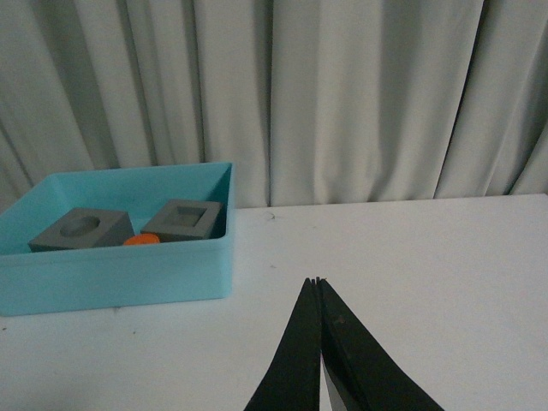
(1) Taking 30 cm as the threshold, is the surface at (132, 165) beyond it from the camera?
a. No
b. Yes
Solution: b.
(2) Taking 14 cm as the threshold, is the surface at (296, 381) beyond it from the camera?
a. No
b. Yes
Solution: a.
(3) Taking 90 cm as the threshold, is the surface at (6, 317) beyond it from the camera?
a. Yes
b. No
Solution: b.
